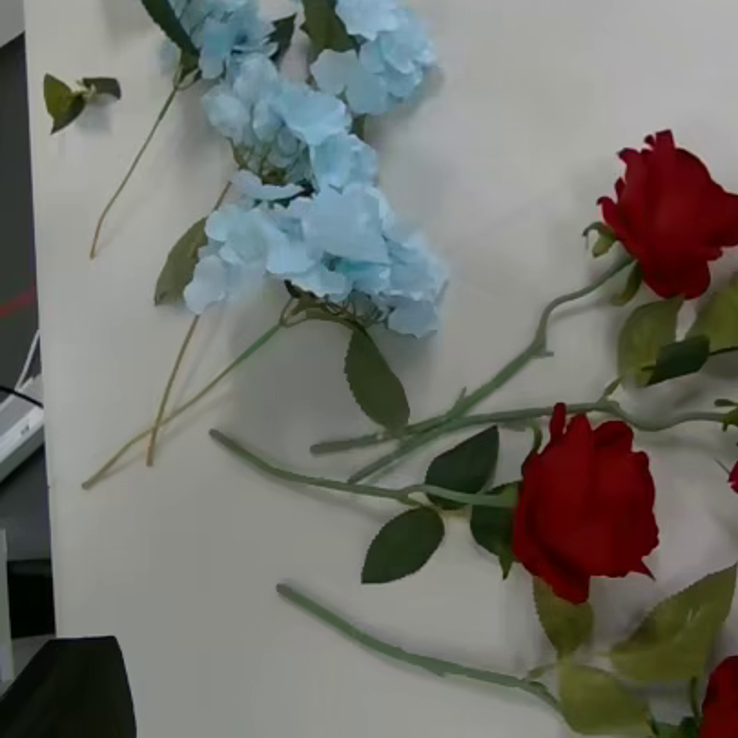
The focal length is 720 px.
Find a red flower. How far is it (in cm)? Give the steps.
Position in the image: (582, 505)
Edges: (572, 602), (605, 423)
Apparent span = √((605 − 572)² + (602 − 423)²) = 182 px
Physical span ≈ 8.7 cm
Depth = focal length × physical span / apparent span = 720 × 8.7 / 182 = 34.4 cm
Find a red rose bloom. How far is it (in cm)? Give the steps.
Position in the image: (666, 210)
Edges: (624, 176), (713, 259)
Apparent span = √((713 − 624)² + (259 − 176)²) = 122 px
Physical span ≈ 6.9 cm
Depth = focal length × physical span / apparent span = 720 × 6.9 / 122 = 40.7 cm
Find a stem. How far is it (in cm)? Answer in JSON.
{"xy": [438, 667], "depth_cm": 38.0}
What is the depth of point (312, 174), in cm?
52.4
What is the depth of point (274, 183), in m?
0.545
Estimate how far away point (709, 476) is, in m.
0.376
